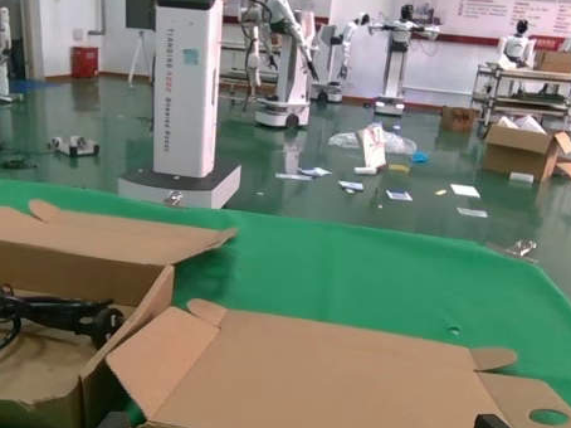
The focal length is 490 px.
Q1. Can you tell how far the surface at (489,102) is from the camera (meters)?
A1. 5.855 m

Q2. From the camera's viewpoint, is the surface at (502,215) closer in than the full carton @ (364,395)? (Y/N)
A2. N

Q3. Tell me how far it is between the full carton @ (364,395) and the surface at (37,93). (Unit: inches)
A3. 276.1 in

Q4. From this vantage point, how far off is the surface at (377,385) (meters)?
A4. 0.378 m

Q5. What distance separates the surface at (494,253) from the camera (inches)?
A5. 28.2 in

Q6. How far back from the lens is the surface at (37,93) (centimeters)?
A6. 630.2 cm

